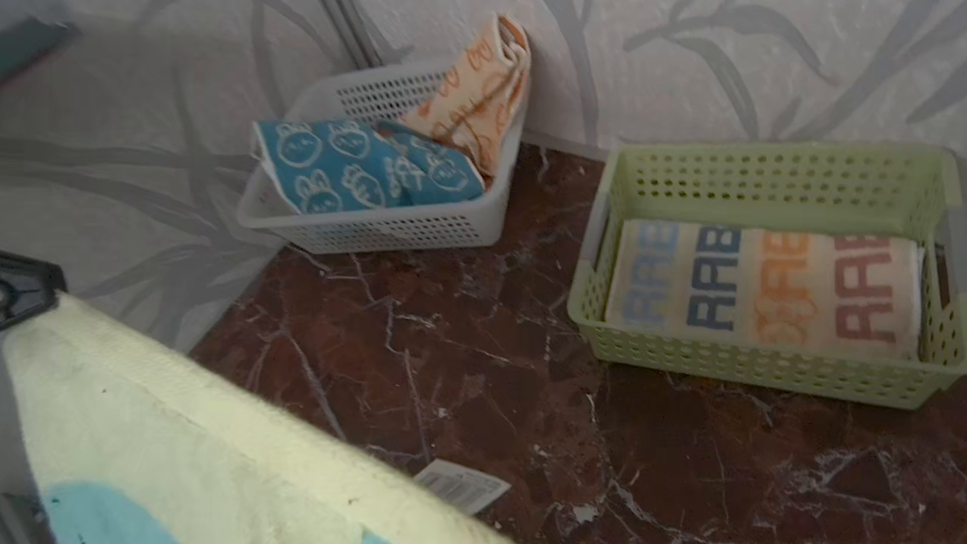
The fabric @ [804, 290] is where the white basket @ [370, 95] needs to go. Does it have to move closer to the camera or farther from the camera?
[a] farther
[b] closer
Answer: b
The blue bunny towel @ [339, 165] is fixed in place; which horizontal direction should the fabric @ [804, 290] be shifted to reach it?
[a] right
[b] left
Answer: b
To put the fabric @ [804, 290] where the white basket @ [370, 95] is, should it go right or left in the photo?
[a] left
[b] right
Answer: a
On screen, relative to the fabric @ [804, 290], is the blue bunny towel @ [339, 165] up or down?
[a] down
[b] up
Answer: b
Moving the white basket @ [370, 95] toward the fabric @ [804, 290]: up or down, as seen in the picture?
[a] up
[b] down
Answer: b
